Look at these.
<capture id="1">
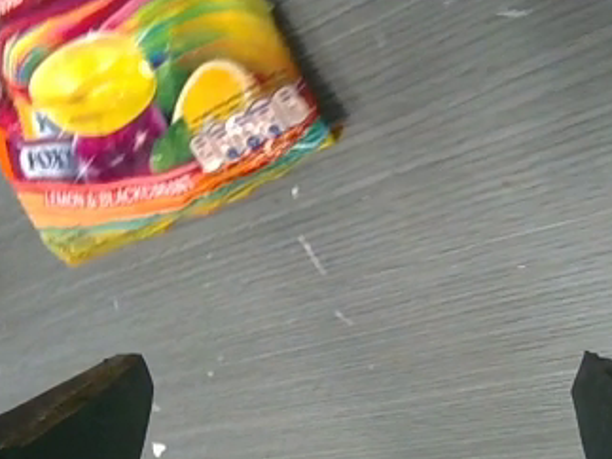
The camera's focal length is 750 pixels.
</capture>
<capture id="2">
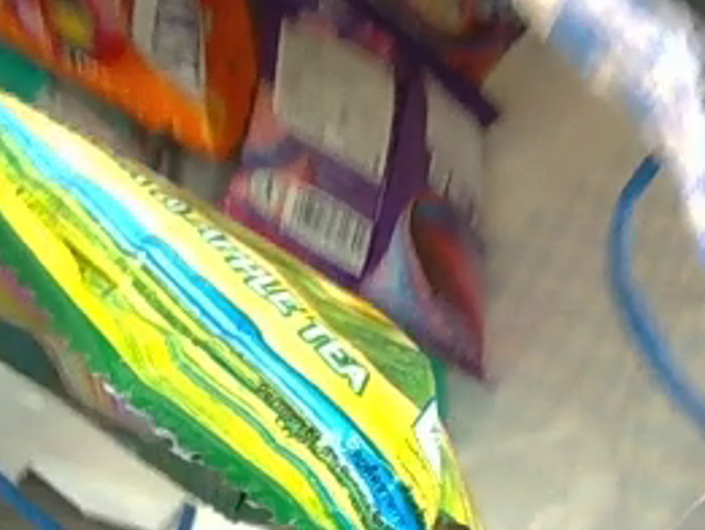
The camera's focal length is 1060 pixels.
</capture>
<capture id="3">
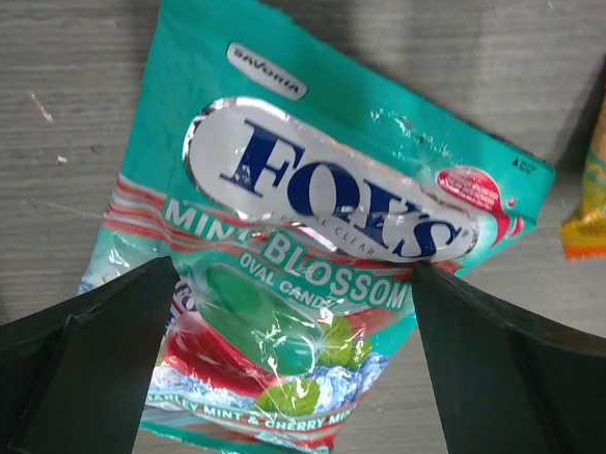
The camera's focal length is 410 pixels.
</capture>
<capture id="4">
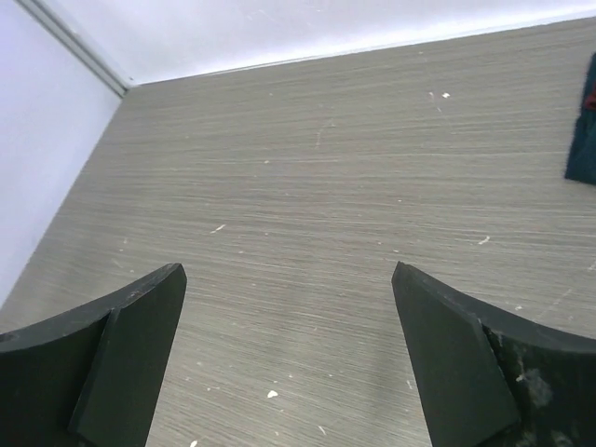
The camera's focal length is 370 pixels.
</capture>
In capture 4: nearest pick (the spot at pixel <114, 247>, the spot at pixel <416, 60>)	The spot at pixel <416, 60>.
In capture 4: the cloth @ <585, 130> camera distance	14.2 inches.
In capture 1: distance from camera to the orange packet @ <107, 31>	9.5 inches.
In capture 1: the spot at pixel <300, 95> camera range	9.0 inches.
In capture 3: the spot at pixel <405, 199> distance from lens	4.9 inches.
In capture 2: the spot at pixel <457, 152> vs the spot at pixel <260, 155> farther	The spot at pixel <457, 152>.
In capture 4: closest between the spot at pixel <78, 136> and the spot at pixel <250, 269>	The spot at pixel <250, 269>.
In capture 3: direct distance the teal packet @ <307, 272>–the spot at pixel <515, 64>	3.5 inches.
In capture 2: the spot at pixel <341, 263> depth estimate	14.6 inches.
